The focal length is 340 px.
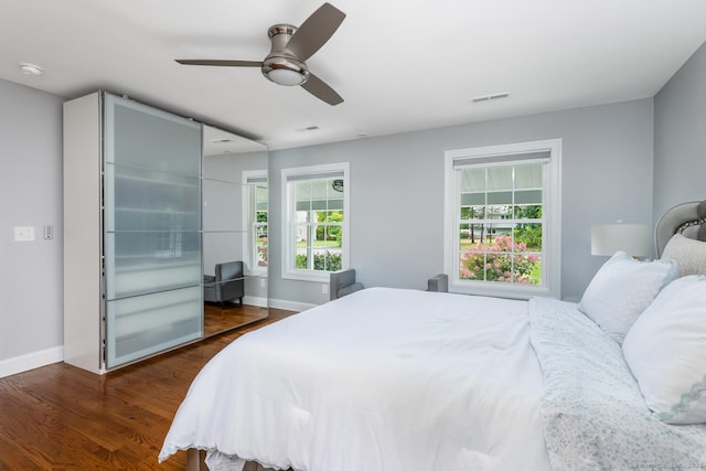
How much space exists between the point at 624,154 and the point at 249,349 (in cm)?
380

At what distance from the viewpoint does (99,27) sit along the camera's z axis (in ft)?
6.91

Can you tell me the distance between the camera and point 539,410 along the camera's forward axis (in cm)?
107

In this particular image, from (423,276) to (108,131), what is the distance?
355cm

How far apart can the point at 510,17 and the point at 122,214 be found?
3.36 meters

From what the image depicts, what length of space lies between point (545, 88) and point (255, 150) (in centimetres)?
339

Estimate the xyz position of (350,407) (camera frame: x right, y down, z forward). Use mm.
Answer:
(-11, 665, 1313)

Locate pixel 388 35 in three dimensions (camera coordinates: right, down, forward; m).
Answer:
(0.23, -1.29, 2.20)

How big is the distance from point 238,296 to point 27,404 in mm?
2150

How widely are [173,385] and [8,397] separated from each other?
1.12m

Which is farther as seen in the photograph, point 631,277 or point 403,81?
point 403,81

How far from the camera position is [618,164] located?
3.33 m

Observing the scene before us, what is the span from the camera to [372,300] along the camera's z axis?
2600 mm

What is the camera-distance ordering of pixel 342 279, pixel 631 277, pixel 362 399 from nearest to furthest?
pixel 362 399 < pixel 631 277 < pixel 342 279

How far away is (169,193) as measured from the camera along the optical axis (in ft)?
11.3

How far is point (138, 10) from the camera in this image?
1.94m

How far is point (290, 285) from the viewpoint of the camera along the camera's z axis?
520 cm

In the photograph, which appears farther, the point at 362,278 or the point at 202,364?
the point at 362,278

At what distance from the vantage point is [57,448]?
6.38 ft

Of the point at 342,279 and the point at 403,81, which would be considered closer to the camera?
the point at 403,81

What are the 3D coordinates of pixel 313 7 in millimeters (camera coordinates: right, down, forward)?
(-219, -1280, 1903)

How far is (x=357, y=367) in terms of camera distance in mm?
1363

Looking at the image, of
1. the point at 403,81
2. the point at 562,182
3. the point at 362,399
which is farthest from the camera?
the point at 562,182
